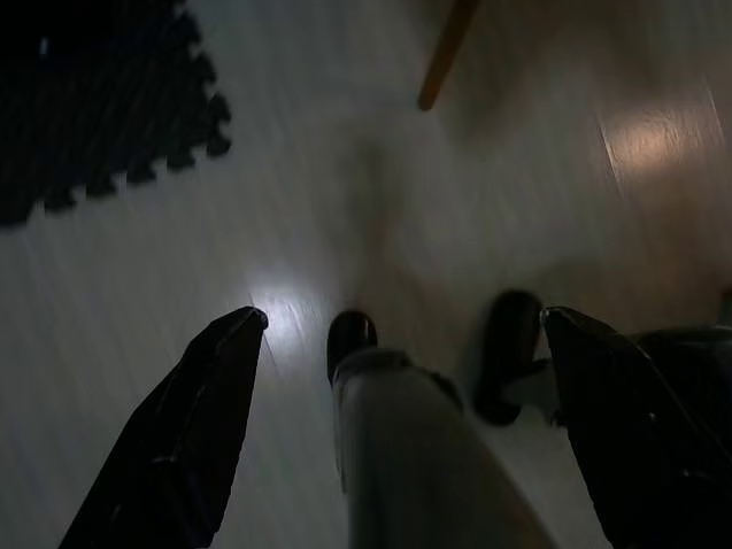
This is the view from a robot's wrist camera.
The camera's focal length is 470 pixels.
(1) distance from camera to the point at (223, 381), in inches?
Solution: Somewhere near 3.3 in.
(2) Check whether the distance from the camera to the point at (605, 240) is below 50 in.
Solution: Yep
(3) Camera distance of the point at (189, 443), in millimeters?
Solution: Roughly 70 mm from the viewpoint.
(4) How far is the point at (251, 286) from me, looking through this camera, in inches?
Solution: Somewhere near 23.6 in.
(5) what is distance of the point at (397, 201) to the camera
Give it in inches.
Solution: It's 24.2 in away.
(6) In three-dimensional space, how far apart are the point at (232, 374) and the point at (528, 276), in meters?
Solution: Approximately 0.594 m.
